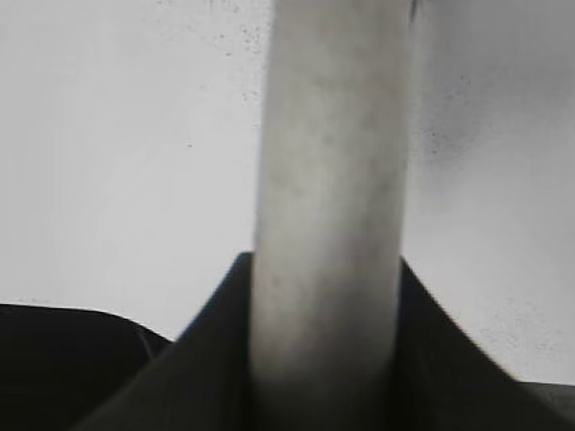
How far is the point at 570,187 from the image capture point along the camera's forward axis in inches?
10.04

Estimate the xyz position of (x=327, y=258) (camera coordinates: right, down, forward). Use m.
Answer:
(0.005, 0.006, 0.086)

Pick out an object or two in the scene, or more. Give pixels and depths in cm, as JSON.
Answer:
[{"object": "pale knife handle", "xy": [336, 139], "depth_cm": 8.5}]

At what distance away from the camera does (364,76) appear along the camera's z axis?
85 mm

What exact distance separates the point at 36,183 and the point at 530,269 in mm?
211

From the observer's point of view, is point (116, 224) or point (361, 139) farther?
point (116, 224)

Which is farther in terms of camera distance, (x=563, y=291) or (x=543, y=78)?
(x=563, y=291)

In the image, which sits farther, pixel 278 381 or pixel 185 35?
pixel 185 35

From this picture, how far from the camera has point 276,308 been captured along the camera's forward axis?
90 mm

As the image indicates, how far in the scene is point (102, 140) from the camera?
0.851 feet

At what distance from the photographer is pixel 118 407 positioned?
74 millimetres

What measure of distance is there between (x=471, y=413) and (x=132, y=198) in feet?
0.728

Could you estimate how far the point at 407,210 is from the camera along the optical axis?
0.267 meters

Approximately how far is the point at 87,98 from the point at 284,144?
18.1cm

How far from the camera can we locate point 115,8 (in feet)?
0.749

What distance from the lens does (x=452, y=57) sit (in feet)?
0.751

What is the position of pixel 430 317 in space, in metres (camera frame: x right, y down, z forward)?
(0.020, 0.015, 0.093)
